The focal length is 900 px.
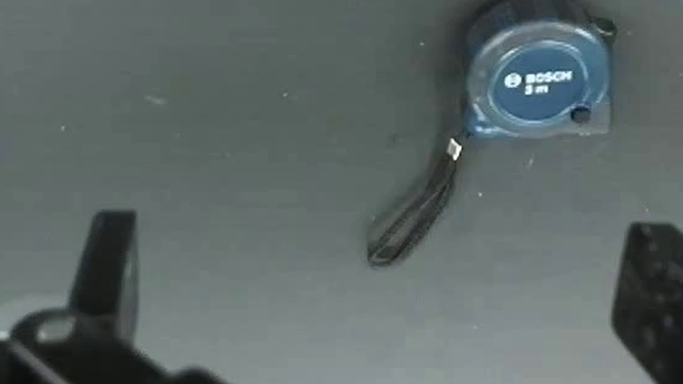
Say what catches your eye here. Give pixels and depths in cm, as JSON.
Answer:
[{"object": "black measuring tape", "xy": [539, 75], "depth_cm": 38.9}]

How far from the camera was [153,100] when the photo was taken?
0.433 m

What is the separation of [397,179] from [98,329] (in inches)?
13.78

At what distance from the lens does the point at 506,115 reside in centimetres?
40.0

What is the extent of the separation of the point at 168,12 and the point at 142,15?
0.012 m

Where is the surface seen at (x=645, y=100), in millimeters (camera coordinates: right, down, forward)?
(137, -43, 435)

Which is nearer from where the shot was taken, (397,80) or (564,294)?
(397,80)

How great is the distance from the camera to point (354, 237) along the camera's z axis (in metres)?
0.479

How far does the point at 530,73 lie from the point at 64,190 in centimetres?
24.2

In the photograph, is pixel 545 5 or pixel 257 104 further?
pixel 257 104

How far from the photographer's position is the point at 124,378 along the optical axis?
102 mm

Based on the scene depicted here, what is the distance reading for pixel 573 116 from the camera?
398mm

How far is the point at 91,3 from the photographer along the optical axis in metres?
0.404

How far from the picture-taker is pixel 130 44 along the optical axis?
0.416 meters

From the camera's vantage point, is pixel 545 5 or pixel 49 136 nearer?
pixel 545 5

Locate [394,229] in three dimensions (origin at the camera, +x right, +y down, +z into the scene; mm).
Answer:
(26, 19, 475)

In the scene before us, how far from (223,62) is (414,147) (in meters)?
0.102

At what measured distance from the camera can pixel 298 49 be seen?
41.8 centimetres
